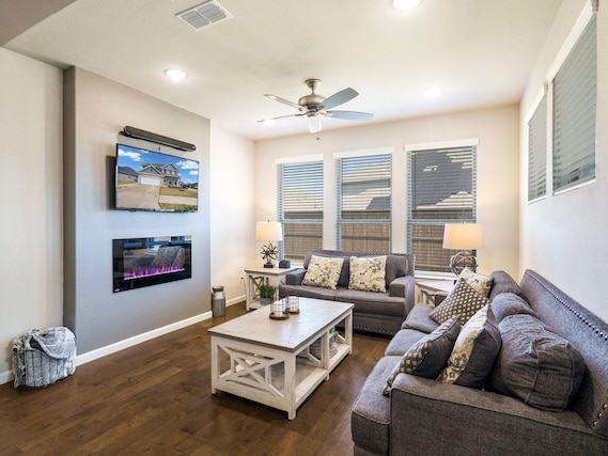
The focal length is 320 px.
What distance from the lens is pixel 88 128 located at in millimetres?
3072

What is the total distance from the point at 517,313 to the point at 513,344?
0.57m

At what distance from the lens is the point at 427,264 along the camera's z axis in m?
4.57

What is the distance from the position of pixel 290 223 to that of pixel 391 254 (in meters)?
1.87

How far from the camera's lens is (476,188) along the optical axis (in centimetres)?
428

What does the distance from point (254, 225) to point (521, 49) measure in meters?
4.37

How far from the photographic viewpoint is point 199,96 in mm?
3712

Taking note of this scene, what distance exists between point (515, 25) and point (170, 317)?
4.43 meters

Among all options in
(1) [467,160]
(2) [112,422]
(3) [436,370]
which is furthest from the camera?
(1) [467,160]

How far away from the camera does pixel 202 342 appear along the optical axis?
11.8 ft

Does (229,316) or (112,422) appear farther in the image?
(229,316)

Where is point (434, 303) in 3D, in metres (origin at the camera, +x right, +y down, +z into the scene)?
(1.39, 0.81, 3.46)

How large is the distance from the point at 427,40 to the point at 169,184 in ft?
9.98

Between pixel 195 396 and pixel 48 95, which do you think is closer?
pixel 195 396

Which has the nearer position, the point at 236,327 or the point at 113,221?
the point at 236,327

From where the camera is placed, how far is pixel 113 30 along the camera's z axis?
2.42 m

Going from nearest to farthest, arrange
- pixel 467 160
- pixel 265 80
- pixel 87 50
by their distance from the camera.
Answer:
pixel 87 50 → pixel 265 80 → pixel 467 160

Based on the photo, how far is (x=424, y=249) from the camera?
15.1ft

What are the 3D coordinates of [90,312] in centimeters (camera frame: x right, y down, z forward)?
(-209, 82, 310)

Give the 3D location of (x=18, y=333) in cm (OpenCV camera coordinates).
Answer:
(-247, 91, 273)

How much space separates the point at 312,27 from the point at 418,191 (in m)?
2.87

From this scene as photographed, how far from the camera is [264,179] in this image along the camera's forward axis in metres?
5.72

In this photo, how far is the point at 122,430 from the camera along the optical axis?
2.07 metres
